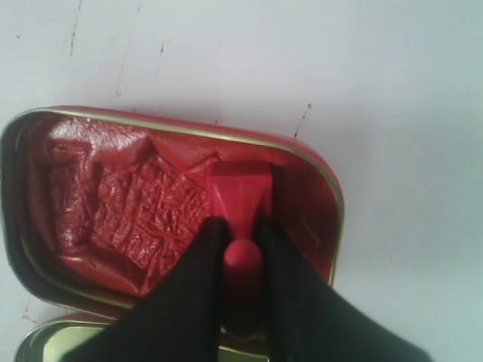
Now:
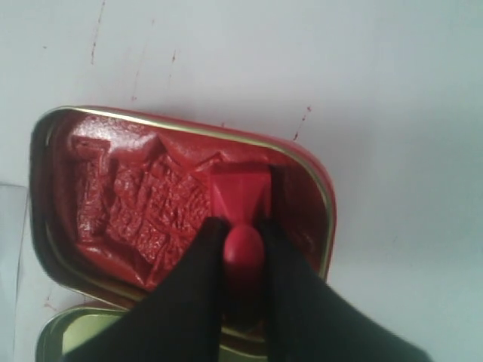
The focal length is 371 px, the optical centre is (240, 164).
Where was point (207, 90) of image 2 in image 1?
[200, 85]
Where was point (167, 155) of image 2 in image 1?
[159, 157]
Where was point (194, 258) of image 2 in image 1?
on the gripper
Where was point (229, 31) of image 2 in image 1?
[224, 20]
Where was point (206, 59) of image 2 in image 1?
[198, 51]
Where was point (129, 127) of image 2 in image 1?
[114, 129]
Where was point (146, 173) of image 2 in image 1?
[135, 175]
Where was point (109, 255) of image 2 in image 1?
[96, 264]
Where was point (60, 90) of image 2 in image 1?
[35, 84]
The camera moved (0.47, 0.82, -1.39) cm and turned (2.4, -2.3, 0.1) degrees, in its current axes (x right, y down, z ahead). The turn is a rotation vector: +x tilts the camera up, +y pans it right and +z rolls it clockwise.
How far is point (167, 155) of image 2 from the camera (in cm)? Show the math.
Match in image 1: (159, 157)
Lens distortion: small
With the camera's turn undone = (159, 157) rotated by (-2.4, 2.3, -0.1) degrees = (174, 173)
Shift in y = 173 − 155 = 18 px
Pixels from centre = 173 − 164 = 9 px
Depth = (focal length × move down − pixels from centre × move ahead) / shift = (371 × 0.82 − 9 × (-1.39)) / 18 = (304.22 − (-12.51)) / 18 = 316.73 / 18 = 17.6 cm
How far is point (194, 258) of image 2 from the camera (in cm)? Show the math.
Match in image 1: it moves with the camera, so can't triangulate
Estimated depth ≈ 9.2 cm
